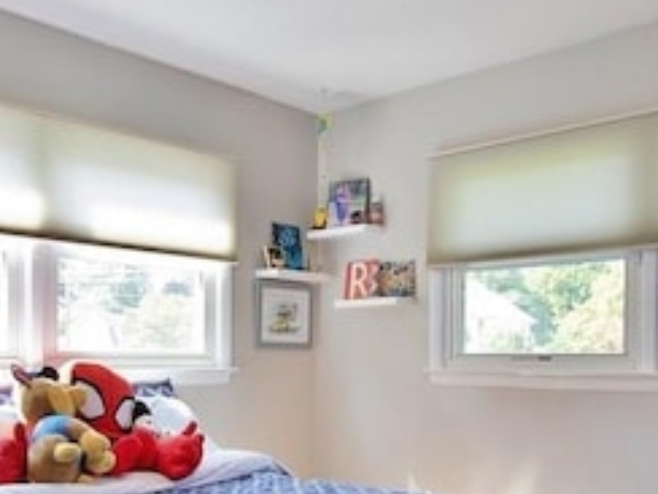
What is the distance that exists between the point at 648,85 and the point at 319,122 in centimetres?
153

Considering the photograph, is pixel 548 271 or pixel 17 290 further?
pixel 548 271

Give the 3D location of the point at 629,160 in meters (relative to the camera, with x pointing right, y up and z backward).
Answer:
(1.07, 0.29, -3.15)

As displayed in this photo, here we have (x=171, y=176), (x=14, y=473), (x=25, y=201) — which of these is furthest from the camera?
(x=171, y=176)

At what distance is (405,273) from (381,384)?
1.69 ft

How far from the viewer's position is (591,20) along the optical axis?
316 centimetres

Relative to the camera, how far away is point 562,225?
129 inches

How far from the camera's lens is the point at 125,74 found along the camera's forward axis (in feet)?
10.8

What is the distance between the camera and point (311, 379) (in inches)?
156

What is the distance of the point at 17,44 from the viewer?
9.71 feet

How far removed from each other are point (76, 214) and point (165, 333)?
65 cm

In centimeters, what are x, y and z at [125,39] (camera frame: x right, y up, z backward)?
(-78, 77, -323)

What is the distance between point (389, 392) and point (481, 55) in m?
1.46

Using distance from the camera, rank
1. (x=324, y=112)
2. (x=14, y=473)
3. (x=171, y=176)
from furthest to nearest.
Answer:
(x=324, y=112)
(x=171, y=176)
(x=14, y=473)

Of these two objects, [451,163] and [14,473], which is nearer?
[14,473]

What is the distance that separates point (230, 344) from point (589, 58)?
181 cm

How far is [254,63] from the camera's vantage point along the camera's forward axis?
355cm

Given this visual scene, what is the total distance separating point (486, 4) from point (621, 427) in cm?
157

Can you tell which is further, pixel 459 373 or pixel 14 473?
pixel 459 373

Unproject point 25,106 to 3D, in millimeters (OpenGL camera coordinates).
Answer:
(-1062, 476, -2919)

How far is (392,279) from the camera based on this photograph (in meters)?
3.74

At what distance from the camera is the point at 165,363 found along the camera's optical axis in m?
3.31

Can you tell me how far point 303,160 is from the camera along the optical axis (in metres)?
4.05
